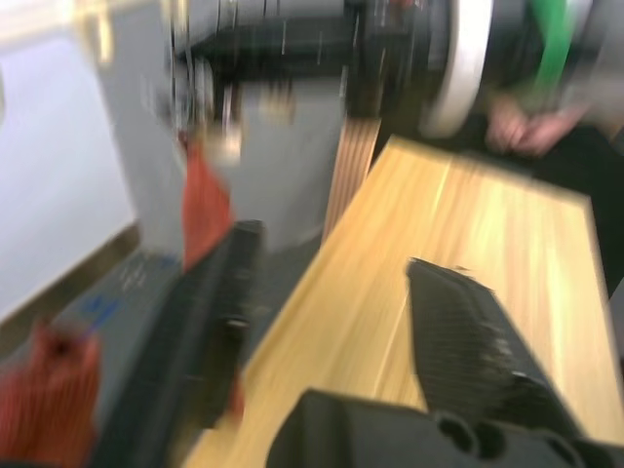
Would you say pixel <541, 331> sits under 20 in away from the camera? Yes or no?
Yes.
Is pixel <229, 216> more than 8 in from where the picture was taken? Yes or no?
No.
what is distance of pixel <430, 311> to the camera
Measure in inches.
3 in.
